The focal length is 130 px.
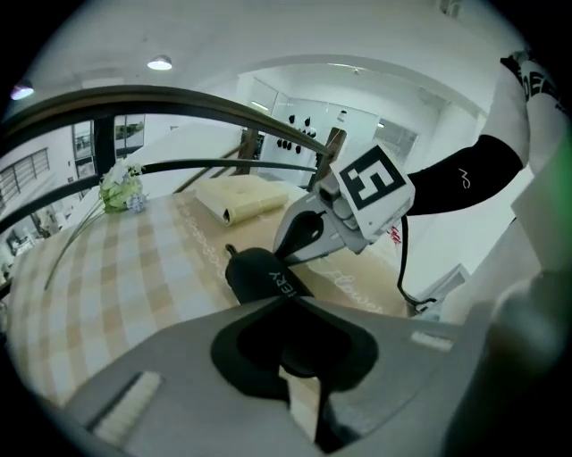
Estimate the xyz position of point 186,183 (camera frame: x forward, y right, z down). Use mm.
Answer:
(1526, -1390, -642)

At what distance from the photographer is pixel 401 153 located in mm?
2931

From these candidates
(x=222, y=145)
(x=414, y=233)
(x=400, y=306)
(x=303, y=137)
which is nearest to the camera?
(x=400, y=306)

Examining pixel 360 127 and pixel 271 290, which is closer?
pixel 271 290

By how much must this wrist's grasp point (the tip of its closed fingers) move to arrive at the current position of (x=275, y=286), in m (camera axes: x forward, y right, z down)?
(0.018, -0.021, 0.002)

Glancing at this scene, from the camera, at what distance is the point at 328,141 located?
1234 mm

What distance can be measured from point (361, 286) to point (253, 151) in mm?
2444

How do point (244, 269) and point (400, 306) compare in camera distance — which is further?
point (400, 306)

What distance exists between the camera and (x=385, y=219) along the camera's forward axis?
10.3 cm

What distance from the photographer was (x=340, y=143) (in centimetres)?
120.0

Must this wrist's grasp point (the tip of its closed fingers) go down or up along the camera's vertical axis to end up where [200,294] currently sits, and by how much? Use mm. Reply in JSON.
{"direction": "down", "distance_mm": 26}

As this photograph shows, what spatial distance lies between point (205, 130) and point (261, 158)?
262.7cm

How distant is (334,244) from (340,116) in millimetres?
1484

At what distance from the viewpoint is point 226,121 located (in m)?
0.39

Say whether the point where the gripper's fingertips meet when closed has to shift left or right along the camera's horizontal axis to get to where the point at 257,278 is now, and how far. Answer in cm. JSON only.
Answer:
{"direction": "left", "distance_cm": 3.9}

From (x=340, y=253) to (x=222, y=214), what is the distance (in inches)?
10.69

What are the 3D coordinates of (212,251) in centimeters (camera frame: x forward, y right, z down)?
(19.9, -12.3, 3.4)

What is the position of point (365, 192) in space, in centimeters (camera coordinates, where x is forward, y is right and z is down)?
(11.7, 7.4, -3.7)

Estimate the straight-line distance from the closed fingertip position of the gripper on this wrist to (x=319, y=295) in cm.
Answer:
10.3

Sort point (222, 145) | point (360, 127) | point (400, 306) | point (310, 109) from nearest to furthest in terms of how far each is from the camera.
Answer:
point (400, 306), point (222, 145), point (360, 127), point (310, 109)

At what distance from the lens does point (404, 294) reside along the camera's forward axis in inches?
8.96

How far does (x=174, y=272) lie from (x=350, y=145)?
3555 mm

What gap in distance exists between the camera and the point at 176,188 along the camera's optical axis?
146.4cm

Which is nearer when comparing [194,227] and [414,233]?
[194,227]

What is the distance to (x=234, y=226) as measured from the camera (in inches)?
10.54

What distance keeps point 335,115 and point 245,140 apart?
2.25 m

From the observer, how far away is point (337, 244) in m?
0.16
